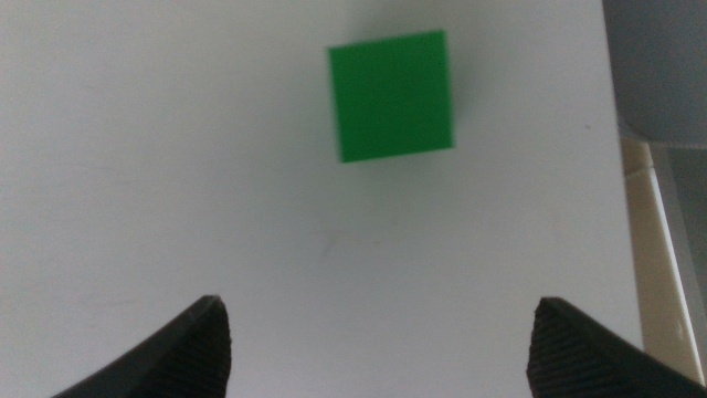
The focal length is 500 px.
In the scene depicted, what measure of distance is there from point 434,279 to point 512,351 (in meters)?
0.06

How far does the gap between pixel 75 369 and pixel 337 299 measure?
6.23 inches

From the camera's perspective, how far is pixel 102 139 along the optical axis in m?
0.27

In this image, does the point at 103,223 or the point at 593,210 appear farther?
the point at 103,223

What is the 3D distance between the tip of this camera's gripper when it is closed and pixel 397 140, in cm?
10.5

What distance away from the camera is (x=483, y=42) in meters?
0.25

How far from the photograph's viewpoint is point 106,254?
27.8 cm

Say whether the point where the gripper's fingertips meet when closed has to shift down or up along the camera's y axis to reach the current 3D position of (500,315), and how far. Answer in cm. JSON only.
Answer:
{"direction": "down", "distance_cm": 2.9}

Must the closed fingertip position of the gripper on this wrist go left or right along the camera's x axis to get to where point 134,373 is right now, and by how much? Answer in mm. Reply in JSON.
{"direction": "left", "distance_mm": 41}

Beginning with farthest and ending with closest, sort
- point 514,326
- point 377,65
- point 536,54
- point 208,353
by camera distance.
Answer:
point 514,326 → point 536,54 → point 377,65 → point 208,353

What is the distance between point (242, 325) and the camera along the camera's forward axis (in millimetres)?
278

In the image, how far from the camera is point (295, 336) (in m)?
0.28

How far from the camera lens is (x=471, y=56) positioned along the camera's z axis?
9.75 inches

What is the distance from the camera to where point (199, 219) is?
0.891 feet

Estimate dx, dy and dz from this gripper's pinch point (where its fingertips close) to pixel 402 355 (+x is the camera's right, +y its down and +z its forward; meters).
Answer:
(0.024, 0.053, 0.156)

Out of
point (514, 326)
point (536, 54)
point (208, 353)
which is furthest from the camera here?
point (514, 326)

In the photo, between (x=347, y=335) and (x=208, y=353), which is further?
(x=347, y=335)

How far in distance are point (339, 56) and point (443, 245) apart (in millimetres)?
116

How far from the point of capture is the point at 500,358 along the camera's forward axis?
10.66 inches

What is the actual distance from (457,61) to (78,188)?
8.35 inches

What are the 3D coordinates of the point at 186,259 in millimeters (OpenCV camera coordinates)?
(-88, 32, 275)

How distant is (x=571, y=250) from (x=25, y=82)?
301mm

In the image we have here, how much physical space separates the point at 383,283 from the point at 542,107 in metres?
0.12

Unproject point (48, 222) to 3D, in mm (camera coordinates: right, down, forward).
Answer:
(-165, 12, 278)

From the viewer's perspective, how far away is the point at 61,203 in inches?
10.85

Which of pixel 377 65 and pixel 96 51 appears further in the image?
pixel 96 51

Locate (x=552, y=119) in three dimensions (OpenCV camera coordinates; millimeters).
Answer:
(103, -40, 249)
